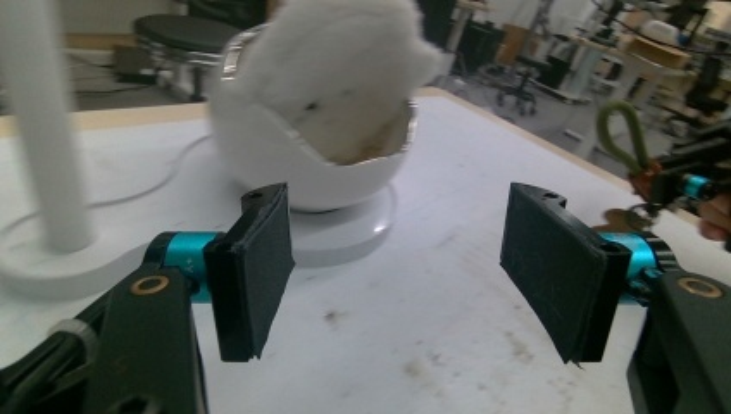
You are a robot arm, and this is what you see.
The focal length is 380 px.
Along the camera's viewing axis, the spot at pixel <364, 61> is 0.214 m out.
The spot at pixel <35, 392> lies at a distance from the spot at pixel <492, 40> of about 4.232 m.
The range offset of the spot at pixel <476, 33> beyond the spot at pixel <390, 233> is 3.329 m.
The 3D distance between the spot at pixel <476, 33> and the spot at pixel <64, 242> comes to 4.027 m.
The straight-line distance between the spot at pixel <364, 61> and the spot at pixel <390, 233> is 0.131 m.
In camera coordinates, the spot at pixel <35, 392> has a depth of 0.055 m.
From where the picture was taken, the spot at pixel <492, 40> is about 3.710 m away.
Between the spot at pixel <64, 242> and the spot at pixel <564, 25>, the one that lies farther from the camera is the spot at pixel <564, 25>.
